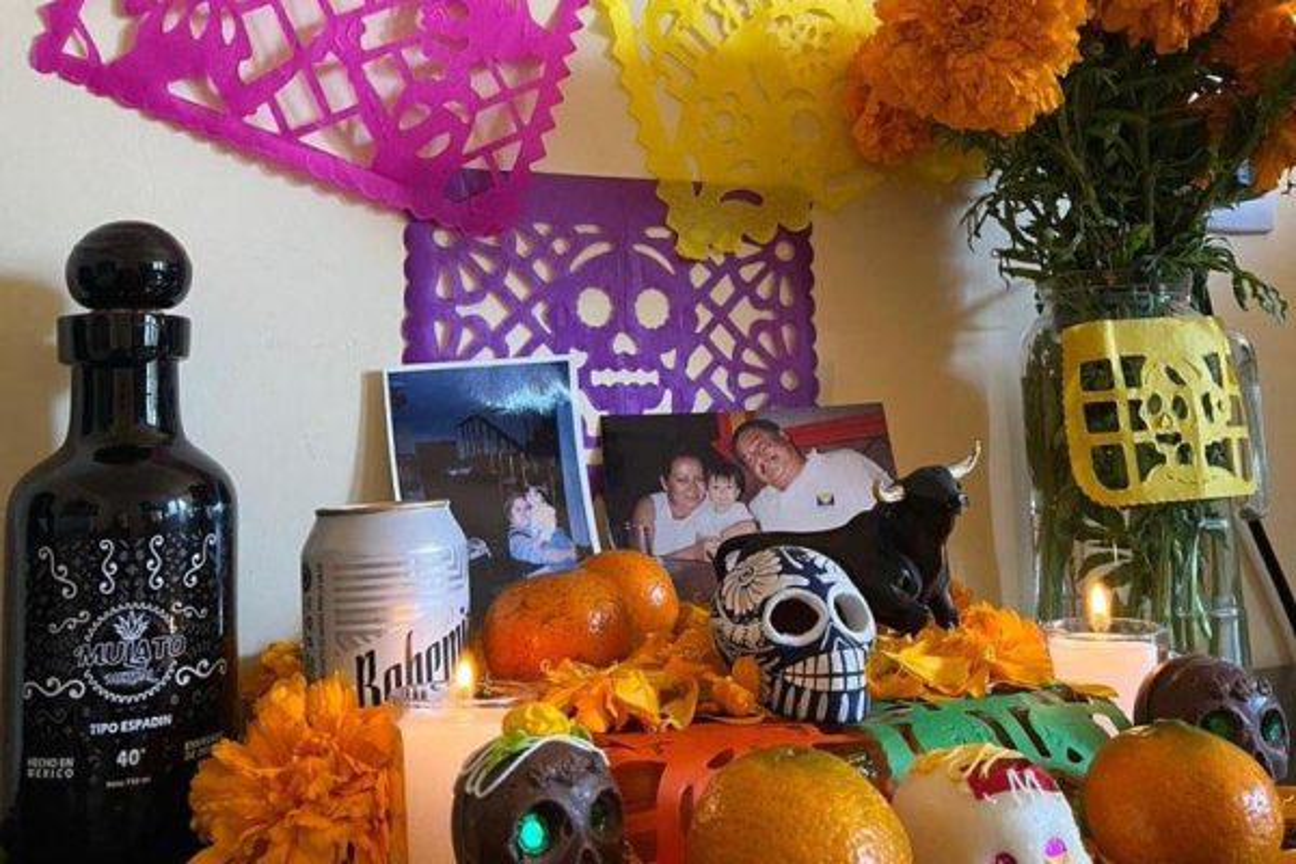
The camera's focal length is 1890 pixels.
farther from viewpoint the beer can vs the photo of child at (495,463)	The photo of child.
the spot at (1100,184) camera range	97.8 cm.
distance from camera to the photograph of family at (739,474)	96.6 cm.
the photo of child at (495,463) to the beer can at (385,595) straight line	15.3 cm.
